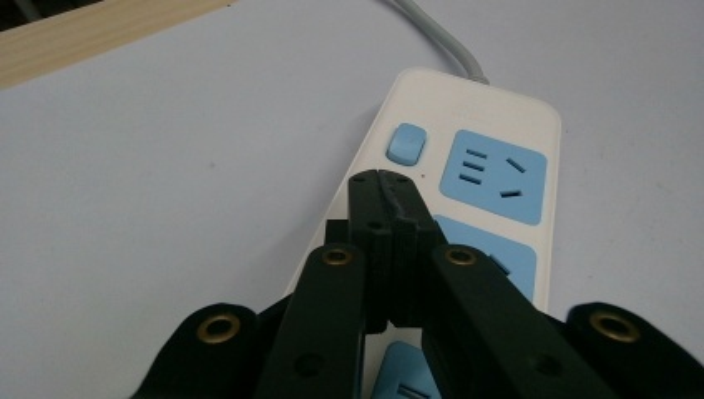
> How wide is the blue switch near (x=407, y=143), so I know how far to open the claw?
0.4 in
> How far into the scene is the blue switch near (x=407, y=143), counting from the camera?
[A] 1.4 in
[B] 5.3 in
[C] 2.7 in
B
